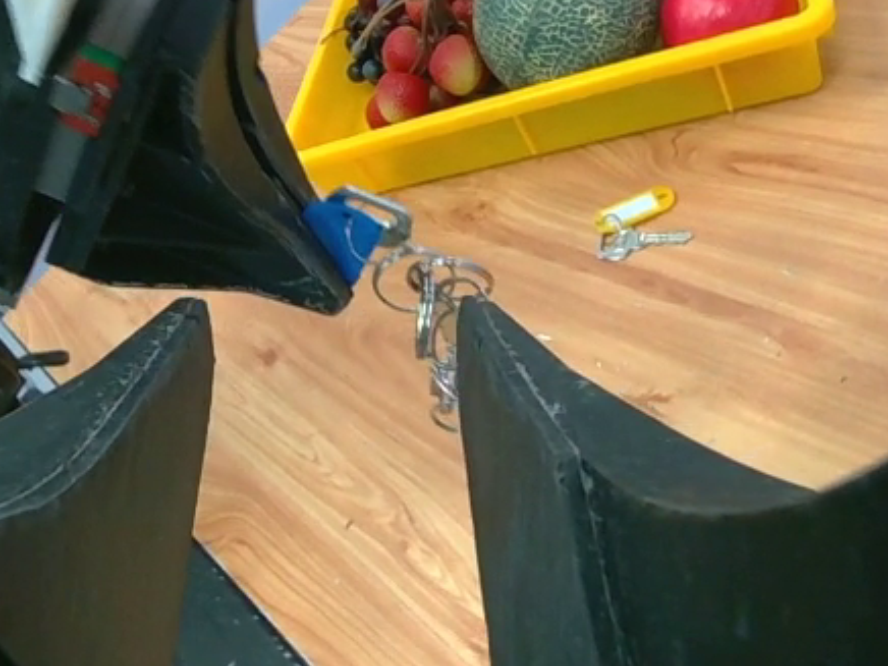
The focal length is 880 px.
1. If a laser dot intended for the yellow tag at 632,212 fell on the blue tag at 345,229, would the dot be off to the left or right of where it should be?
Left
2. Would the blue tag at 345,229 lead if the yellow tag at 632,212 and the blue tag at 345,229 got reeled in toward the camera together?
Yes
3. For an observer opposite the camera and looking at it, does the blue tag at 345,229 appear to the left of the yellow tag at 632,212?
No
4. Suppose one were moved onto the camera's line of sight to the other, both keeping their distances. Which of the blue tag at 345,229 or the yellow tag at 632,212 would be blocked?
The yellow tag
